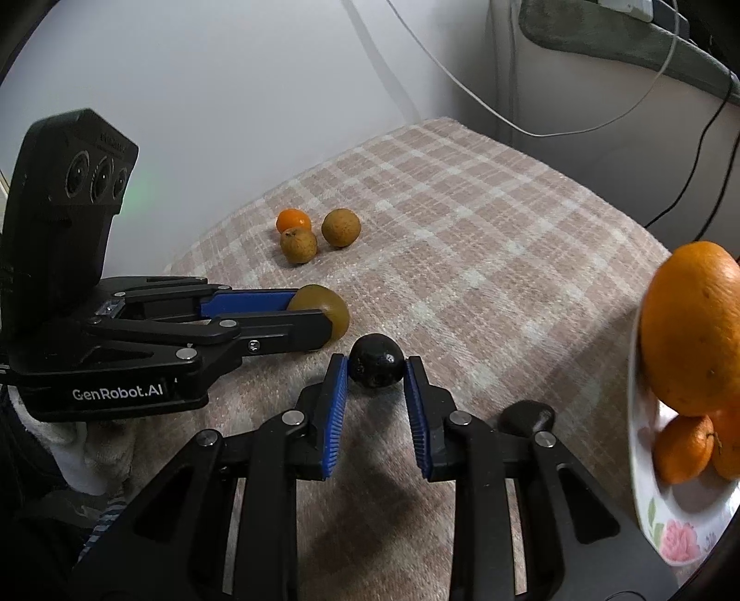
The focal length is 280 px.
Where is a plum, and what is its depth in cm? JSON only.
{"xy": [376, 361], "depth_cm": 11.5}
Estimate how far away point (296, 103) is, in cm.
22.8
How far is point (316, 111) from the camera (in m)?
0.244
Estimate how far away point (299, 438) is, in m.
0.072
